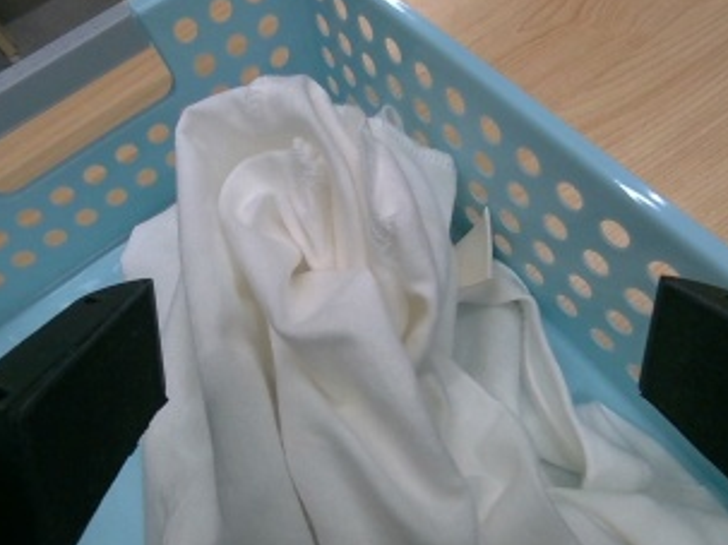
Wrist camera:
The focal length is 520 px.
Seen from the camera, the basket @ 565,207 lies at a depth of 0.143 meters.
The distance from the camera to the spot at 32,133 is 0.178 meters.
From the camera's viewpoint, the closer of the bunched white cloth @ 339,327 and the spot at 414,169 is the bunched white cloth @ 339,327.
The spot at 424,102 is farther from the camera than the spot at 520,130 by 0.032 meters.
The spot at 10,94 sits 0.165 meters from the camera.
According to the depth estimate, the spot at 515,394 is 0.162 meters from the camera.
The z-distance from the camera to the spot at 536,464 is 0.119 meters.
